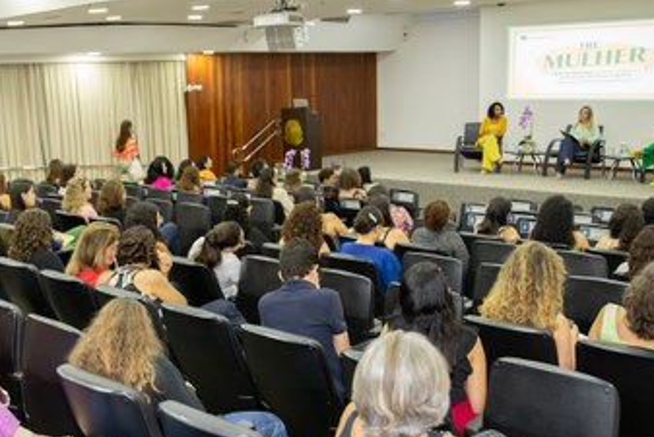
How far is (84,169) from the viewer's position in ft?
51.0

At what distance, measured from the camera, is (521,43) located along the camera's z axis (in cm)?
1606

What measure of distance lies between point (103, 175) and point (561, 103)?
9161 millimetres

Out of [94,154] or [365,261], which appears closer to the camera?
[365,261]

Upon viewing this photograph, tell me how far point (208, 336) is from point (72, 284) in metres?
1.03

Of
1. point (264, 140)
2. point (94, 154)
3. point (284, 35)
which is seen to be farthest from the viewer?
point (264, 140)

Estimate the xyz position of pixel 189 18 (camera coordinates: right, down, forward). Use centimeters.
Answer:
(-238, -343, 1360)

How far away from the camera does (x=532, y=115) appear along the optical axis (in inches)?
643

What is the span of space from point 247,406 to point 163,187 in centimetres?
695

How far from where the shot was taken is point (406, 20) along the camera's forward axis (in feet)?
64.0

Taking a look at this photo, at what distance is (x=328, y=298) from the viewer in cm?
388

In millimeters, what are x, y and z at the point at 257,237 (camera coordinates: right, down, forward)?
(-637, 176, 7165)

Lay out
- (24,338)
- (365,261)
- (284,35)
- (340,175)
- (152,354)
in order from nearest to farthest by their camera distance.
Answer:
1. (152,354)
2. (24,338)
3. (365,261)
4. (340,175)
5. (284,35)

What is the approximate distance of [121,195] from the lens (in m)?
7.46

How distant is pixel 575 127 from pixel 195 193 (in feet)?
28.8

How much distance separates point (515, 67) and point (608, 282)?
12.5 metres

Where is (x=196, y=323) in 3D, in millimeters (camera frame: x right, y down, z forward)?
(-622, 501, 3746)

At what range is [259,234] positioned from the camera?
7207 millimetres

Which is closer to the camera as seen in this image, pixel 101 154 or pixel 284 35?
pixel 284 35

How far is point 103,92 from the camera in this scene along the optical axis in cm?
1559

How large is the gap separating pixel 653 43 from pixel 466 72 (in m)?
4.83

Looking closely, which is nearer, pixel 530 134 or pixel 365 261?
pixel 365 261

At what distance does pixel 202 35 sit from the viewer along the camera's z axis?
51.9 ft
